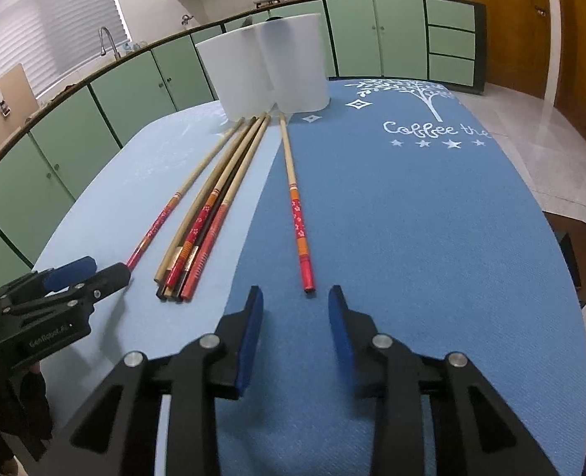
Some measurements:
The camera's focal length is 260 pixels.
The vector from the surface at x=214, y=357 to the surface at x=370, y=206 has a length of 13.4 centimeters.
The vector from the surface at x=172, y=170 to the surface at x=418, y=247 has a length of 26.2 centimeters.
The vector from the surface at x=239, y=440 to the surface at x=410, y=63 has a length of 213.2 centimeters.
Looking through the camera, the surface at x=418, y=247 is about 13.7 centimeters away.
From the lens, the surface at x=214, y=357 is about 7.2 centimeters away.
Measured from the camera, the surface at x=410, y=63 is 142.8 centimeters away.
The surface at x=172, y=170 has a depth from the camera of 26.5 centimeters.
